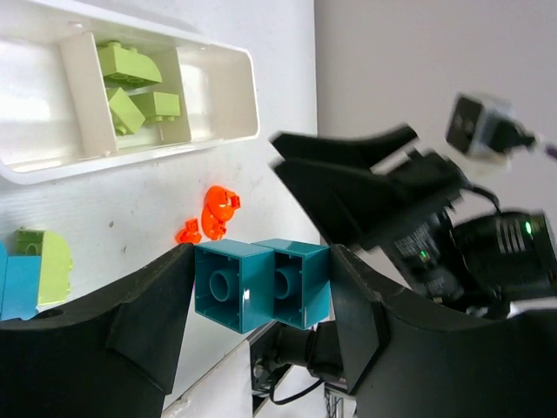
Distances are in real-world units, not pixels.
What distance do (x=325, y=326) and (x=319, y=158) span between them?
1.173ft

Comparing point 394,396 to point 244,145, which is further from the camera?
point 244,145

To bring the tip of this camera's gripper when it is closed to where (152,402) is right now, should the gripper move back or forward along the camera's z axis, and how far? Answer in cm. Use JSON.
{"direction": "back", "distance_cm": 5.2}

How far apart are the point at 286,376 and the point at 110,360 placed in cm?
63.2

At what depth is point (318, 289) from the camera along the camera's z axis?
142 millimetres

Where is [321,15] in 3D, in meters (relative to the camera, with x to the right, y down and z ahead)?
(0.097, -0.467, 0.794)

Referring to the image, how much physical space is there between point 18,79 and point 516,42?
2.586 ft

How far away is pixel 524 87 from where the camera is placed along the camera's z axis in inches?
25.40

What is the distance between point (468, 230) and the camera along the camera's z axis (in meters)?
0.255

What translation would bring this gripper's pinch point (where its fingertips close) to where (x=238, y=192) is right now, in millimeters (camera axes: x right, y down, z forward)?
(-54, -46, 331)

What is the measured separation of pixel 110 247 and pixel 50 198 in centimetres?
6.4

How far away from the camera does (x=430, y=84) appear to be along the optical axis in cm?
71.4

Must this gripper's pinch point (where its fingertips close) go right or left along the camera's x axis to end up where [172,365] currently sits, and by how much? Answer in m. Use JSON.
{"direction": "left", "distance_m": 0.031}

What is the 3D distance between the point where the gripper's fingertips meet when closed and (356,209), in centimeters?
10.8

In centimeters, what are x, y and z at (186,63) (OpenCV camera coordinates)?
(-10.2, -16.3, 36.7)

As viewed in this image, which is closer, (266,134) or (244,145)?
(244,145)

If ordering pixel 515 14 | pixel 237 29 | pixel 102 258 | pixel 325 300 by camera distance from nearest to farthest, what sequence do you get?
1. pixel 325 300
2. pixel 102 258
3. pixel 237 29
4. pixel 515 14

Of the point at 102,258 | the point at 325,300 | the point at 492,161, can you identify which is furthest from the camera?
the point at 102,258

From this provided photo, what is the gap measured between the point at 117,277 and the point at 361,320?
0.265 metres

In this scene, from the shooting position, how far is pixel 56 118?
9.66 inches

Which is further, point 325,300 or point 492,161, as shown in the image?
point 492,161

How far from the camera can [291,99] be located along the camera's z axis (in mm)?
646

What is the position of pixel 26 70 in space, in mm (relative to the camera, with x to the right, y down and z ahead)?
(-171, -96, 227)

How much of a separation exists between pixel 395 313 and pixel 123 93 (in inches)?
10.20

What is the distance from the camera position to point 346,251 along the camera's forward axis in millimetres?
134

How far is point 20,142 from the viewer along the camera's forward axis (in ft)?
0.739

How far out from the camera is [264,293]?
0.457 feet
